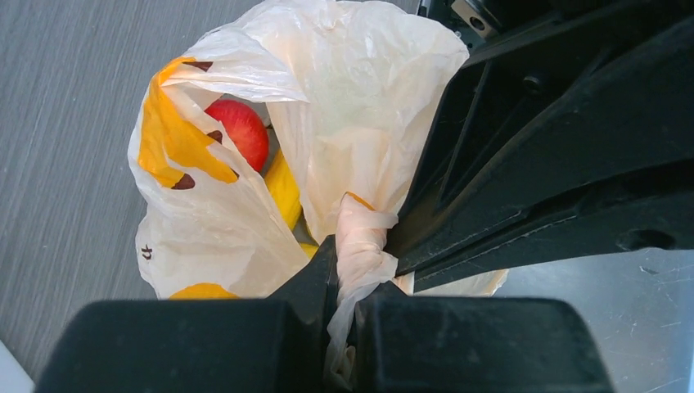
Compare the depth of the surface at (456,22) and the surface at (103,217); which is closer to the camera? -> the surface at (103,217)
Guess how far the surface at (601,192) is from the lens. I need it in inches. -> about 3 in
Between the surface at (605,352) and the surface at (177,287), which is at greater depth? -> the surface at (605,352)
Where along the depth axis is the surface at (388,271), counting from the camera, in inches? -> about 4 in
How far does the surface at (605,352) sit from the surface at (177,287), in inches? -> about 20 in
